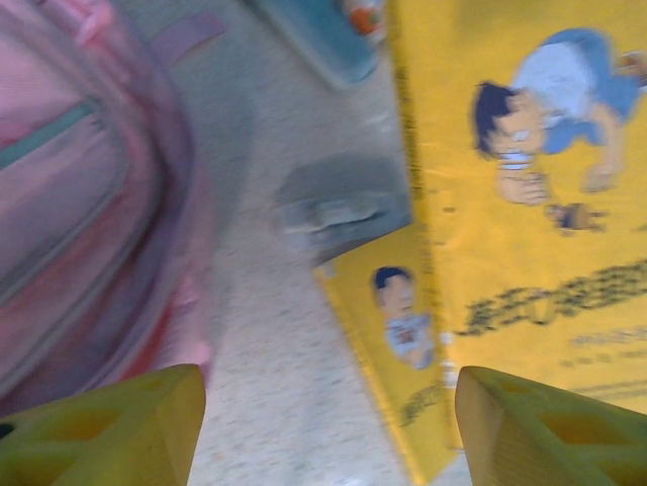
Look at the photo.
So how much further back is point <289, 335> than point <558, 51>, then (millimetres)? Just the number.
151
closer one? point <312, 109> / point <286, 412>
point <286, 412>
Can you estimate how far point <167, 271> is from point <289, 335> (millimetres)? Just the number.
126
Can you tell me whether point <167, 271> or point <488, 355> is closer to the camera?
point <488, 355>
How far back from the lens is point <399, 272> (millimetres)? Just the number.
386
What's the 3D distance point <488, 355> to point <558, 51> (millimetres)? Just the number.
142
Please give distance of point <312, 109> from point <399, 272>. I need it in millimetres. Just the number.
192
